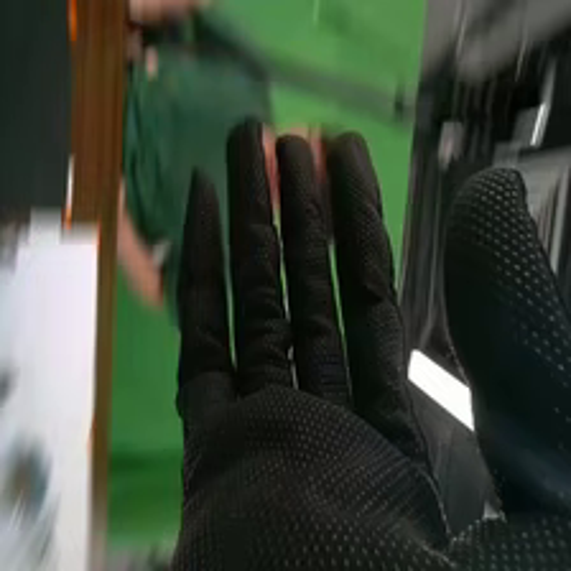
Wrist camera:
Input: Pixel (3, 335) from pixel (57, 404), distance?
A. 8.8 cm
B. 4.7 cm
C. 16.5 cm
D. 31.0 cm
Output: A.
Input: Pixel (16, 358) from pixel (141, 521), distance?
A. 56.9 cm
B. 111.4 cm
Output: B.
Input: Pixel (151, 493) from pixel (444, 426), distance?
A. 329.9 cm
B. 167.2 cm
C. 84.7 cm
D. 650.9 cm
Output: B.
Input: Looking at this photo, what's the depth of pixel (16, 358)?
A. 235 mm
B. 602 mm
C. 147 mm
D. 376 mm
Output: A.
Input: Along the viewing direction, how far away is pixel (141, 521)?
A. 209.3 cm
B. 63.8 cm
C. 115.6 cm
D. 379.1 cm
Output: C.
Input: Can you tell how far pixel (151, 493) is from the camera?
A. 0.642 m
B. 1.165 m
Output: B.
